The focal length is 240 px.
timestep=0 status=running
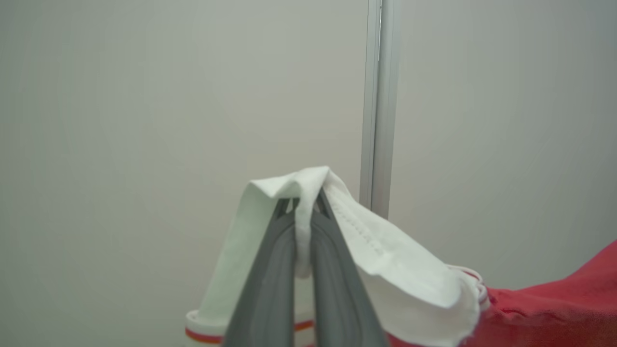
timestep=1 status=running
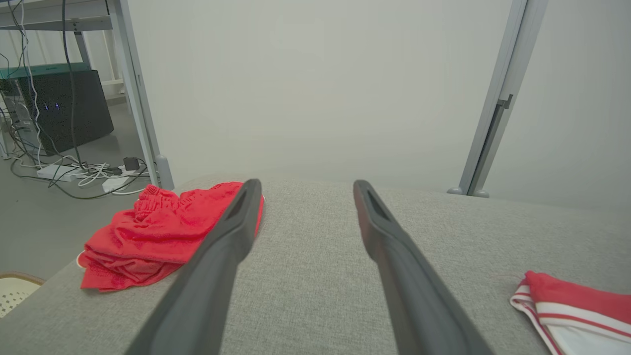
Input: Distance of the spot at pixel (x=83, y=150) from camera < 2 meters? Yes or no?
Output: yes
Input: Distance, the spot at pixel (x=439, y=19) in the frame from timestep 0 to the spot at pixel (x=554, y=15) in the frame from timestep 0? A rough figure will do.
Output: 0.37 meters
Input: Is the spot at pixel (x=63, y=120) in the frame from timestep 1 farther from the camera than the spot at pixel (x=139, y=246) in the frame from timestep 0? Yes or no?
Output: yes
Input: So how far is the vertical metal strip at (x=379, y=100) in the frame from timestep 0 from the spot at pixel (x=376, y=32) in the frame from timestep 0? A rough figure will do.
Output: 0.13 meters
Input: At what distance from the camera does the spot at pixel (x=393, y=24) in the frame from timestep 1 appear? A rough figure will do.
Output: 0.55 meters
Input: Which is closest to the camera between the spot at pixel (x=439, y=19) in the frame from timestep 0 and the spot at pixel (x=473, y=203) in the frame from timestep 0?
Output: the spot at pixel (x=439, y=19) in the frame from timestep 0
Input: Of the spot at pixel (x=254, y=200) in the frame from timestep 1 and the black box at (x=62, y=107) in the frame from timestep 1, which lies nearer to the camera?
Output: the spot at pixel (x=254, y=200) in the frame from timestep 1
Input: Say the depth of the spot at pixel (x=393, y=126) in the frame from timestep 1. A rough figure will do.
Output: 0.65 meters
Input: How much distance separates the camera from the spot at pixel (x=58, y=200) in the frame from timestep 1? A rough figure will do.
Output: 1.08 meters
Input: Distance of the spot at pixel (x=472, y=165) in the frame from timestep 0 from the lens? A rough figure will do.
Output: 0.54 meters
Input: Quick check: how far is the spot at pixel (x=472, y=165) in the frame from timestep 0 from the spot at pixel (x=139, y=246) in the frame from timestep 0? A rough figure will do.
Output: 0.70 meters
